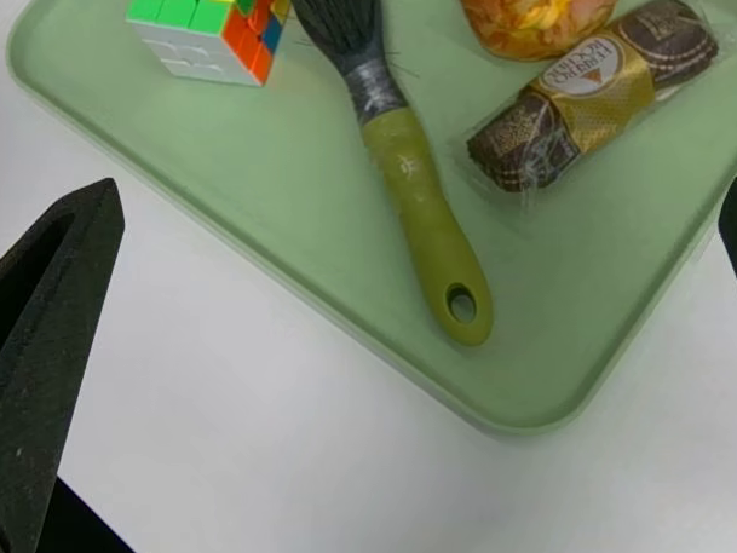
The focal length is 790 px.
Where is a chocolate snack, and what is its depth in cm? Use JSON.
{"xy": [649, 52], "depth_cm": 33.8}
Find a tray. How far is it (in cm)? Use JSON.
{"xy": [251, 151], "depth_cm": 40.8}
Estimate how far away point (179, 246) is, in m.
0.403
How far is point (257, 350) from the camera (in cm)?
37.7
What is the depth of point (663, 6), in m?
0.347
